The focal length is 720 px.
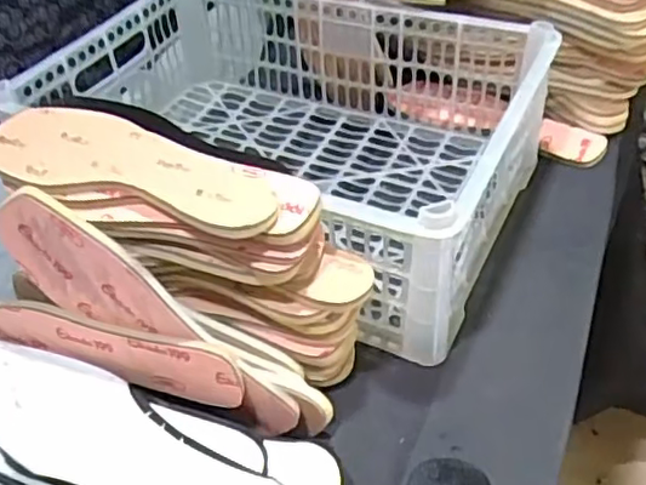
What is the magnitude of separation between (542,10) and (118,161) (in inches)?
18.73

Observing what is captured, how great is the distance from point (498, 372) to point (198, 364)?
0.803 ft

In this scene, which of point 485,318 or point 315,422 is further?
point 485,318

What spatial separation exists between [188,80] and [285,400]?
20.03 inches

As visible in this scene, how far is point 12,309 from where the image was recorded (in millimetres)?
515

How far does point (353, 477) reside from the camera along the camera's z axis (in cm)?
50.6

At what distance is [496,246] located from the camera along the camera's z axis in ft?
2.154

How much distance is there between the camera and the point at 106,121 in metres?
0.532

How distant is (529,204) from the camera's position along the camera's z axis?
0.702m

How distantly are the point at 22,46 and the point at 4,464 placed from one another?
538 millimetres

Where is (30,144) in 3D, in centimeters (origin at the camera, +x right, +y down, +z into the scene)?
(-21.5, -7.2, 52.2)

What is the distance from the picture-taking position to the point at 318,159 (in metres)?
0.775

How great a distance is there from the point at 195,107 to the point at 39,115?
33.1 cm

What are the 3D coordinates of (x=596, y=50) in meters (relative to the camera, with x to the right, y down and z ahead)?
(0.274, -0.193, 0.727)

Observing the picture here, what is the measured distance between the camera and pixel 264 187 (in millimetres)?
482

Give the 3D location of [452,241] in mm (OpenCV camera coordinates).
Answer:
(87, 0, 485)

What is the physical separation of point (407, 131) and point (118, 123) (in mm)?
356

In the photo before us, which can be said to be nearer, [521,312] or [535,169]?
[521,312]

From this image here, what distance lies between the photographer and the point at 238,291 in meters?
0.518

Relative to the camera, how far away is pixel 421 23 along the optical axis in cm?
72.4

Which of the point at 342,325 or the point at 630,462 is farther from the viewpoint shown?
the point at 630,462

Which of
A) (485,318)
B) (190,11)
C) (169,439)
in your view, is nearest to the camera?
(169,439)

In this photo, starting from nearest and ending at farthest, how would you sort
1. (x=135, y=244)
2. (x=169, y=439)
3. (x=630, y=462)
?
(x=169, y=439), (x=135, y=244), (x=630, y=462)
